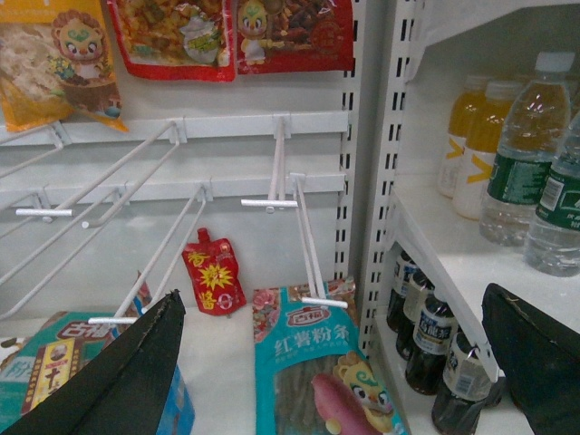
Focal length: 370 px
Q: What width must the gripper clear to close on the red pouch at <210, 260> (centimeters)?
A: Somewhere near 8.8 cm.
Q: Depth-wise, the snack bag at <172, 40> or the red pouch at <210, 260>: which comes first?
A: Closer: the snack bag
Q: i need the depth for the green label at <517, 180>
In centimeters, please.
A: Looks like 41.6 cm.
